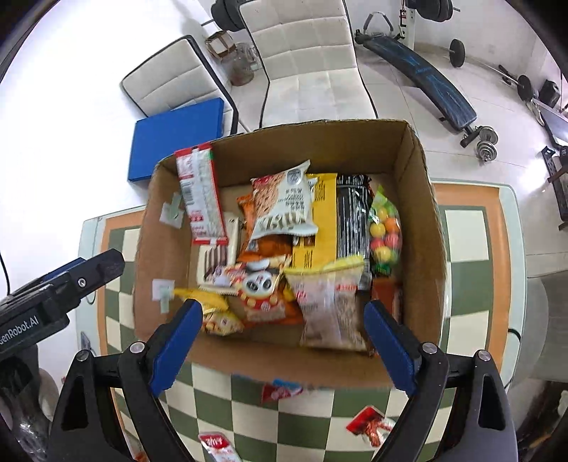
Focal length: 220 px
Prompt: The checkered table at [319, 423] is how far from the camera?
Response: 24.0 centimeters

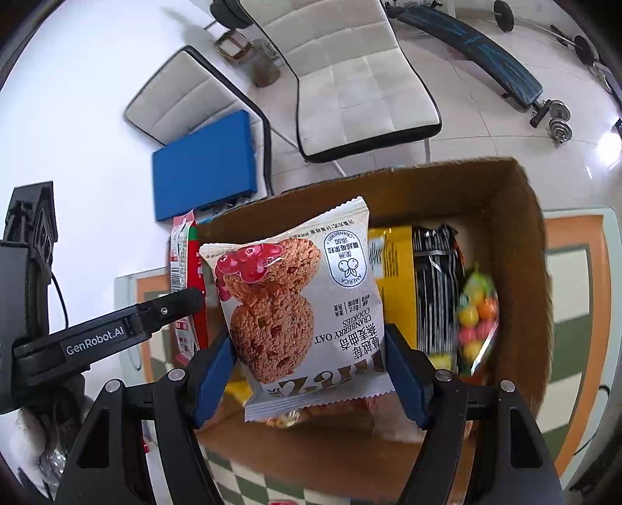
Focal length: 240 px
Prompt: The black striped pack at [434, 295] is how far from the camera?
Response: 18.1 centimeters

